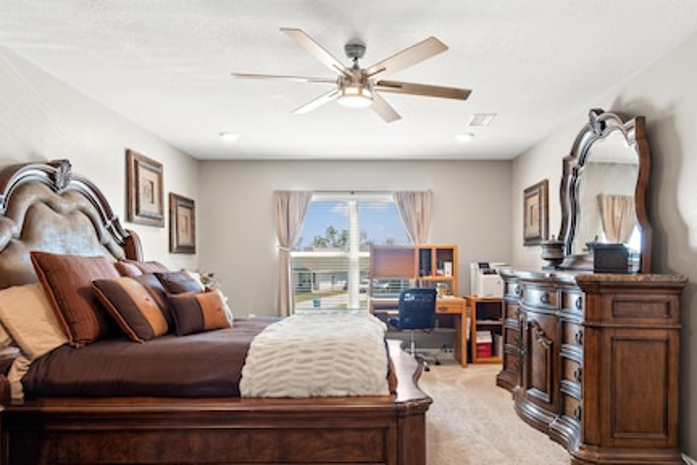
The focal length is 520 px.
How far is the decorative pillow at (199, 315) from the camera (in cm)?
318.4
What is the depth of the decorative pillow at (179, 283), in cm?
356.6
